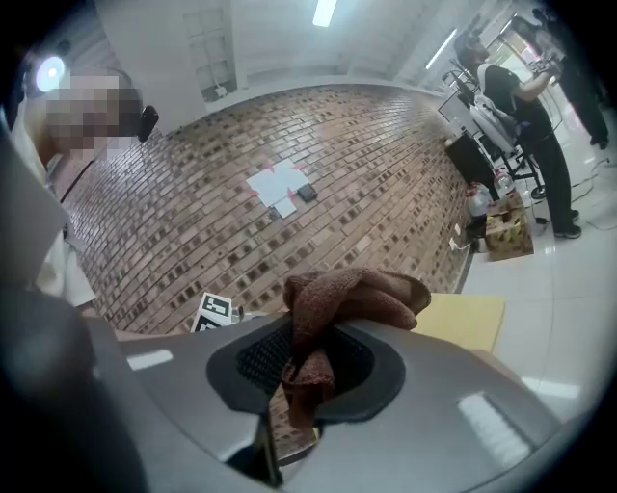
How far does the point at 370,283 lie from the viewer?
0.096m

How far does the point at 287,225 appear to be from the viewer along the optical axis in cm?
74.0

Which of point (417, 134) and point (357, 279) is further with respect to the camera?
point (417, 134)

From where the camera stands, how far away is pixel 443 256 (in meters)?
0.934

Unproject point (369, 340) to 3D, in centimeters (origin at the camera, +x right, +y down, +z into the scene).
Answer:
(3.0, 5.0, 6.2)

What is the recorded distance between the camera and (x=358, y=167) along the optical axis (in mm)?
919

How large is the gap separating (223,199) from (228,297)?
0.501 m

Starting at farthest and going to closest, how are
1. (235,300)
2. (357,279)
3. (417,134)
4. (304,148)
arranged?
(417,134) → (304,148) → (235,300) → (357,279)

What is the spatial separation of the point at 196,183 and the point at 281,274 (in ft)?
2.345

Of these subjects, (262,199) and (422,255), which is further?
(422,255)

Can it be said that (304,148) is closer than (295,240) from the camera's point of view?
No

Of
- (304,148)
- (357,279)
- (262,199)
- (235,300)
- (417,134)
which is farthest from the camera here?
(417,134)

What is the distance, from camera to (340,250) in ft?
2.520

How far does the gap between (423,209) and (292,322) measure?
1323 millimetres

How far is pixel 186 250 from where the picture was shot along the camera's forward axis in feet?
2.012

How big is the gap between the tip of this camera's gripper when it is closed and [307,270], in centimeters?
61.4

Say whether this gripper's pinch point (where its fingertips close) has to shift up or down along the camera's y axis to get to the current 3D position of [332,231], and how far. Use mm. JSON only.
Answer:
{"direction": "up", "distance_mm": 106}

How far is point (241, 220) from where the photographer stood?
27.51 inches

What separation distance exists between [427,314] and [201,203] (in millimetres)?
1114

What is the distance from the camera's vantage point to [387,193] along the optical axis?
3.026 feet

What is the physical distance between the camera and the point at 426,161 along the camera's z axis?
115.6 centimetres

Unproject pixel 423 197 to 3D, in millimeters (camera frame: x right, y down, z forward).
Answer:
(961, -363, 1009)

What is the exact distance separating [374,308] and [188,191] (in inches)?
38.93

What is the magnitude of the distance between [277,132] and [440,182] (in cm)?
159.1

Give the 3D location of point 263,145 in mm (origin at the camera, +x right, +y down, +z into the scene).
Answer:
(-288, -611, 815)

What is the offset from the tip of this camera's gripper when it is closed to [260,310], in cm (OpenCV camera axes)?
(-21.9, 27.5, 52.6)

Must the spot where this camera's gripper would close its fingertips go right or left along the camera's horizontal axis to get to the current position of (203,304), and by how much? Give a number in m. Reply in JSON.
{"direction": "left", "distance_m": 0.193}
